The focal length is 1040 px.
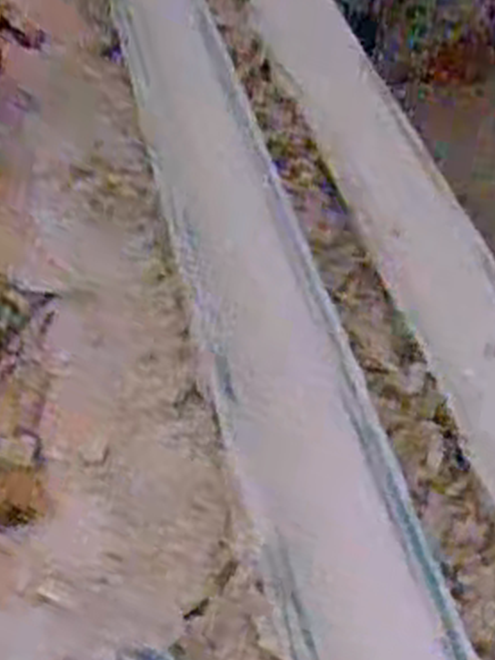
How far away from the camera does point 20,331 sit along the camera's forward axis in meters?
0.967

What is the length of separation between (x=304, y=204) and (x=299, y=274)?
164 mm

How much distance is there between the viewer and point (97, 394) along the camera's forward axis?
89.0 centimetres

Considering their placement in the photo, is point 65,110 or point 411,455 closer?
point 411,455

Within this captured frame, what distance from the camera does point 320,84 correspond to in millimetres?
1162

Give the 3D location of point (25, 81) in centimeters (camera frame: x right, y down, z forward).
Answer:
(-24.6, -27.2, 118.1)

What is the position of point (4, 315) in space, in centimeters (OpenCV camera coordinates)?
(-23.0, -1.4, 98.1)

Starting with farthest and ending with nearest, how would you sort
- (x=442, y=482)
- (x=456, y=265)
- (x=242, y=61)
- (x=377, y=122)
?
1. (x=242, y=61)
2. (x=377, y=122)
3. (x=456, y=265)
4. (x=442, y=482)

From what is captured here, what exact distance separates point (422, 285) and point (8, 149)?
521mm

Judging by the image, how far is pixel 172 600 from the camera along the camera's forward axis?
0.701 metres

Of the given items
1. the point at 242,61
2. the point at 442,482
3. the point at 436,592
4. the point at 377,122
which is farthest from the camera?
the point at 242,61

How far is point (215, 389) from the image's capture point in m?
0.809

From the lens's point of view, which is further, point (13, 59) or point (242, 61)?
point (242, 61)

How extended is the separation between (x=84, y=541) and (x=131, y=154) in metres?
0.515

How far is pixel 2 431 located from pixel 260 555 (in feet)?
0.919

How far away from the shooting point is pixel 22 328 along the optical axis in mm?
973

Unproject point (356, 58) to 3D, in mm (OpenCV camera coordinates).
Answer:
(107, -268, 1094)

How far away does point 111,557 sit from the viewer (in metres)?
0.747

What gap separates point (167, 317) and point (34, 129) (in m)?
0.352

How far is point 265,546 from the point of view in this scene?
2.189ft

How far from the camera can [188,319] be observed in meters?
0.928

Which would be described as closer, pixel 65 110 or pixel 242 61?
pixel 65 110
